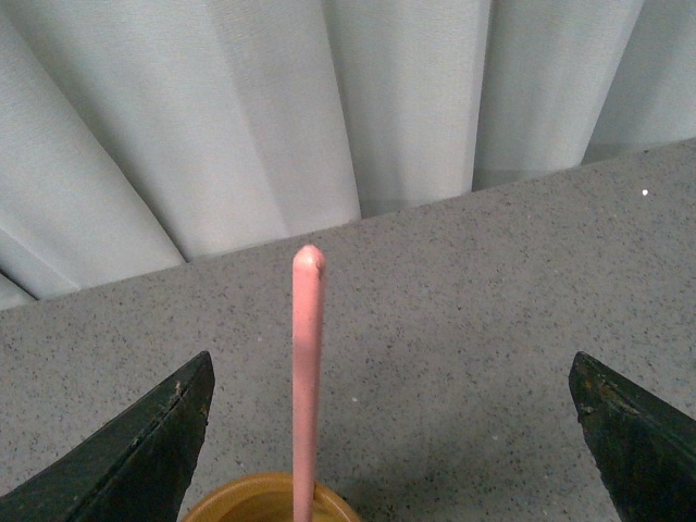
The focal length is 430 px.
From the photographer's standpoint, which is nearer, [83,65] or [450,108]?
[83,65]

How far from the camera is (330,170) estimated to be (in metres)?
0.35

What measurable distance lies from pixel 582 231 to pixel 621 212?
1.59 inches

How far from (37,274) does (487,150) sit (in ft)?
1.41

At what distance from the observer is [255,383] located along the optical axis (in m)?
0.31

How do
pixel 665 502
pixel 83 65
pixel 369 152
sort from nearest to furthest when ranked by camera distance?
pixel 665 502, pixel 83 65, pixel 369 152

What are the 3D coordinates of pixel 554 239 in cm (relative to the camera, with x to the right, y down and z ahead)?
(16.8, -2.2, 35.4)

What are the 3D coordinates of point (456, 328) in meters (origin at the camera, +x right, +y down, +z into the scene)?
(0.079, 0.046, 0.318)

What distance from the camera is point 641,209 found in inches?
14.17

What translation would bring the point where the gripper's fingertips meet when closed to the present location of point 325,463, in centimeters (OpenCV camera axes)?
(-2.2, 10.3, 17.4)

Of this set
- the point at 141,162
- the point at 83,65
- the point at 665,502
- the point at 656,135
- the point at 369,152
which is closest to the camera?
the point at 665,502

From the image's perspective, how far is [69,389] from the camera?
0.33m

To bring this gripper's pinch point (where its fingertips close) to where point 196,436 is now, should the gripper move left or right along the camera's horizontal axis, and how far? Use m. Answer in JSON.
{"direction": "left", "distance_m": 0.040}

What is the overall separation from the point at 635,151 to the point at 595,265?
0.18m

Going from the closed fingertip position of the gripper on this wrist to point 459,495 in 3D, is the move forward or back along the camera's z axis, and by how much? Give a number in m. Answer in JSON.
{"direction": "forward", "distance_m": 0.155}

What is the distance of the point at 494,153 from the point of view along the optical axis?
0.43 m

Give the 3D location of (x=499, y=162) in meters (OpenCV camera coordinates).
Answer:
(0.151, -0.104, 0.433)

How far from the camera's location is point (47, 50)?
0.25 metres

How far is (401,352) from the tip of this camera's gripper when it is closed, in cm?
21.8

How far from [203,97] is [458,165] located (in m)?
0.21

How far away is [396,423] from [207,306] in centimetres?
18.0

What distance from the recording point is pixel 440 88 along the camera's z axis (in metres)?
0.31

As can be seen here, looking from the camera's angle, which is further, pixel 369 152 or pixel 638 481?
pixel 369 152

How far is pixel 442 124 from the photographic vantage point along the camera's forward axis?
33.8 centimetres

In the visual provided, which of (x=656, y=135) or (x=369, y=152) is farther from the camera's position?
(x=656, y=135)

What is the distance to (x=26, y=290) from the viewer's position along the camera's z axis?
0.39 m

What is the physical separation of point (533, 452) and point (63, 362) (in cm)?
35.3
